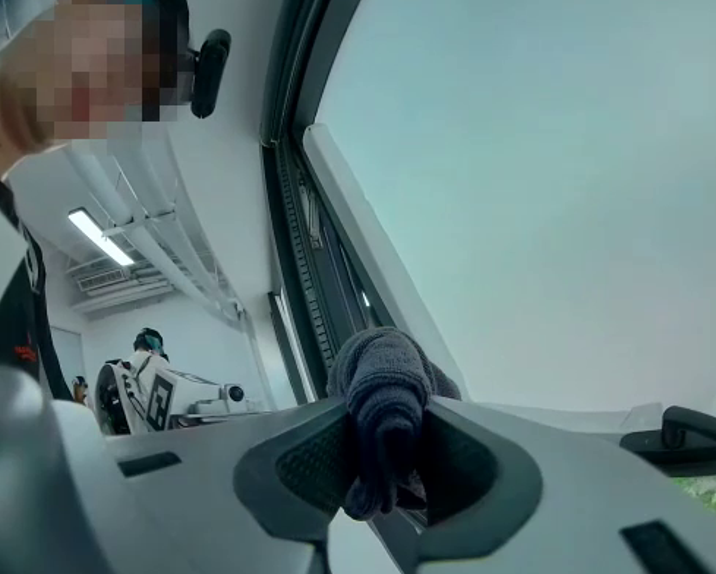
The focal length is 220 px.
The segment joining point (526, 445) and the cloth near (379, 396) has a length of 56 mm.
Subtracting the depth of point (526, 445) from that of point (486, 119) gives 134 mm.
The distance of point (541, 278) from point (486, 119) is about 188 mm.
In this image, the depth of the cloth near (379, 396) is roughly 82 mm.
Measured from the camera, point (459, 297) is 302 mm away.
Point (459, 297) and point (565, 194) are 196 mm apart.
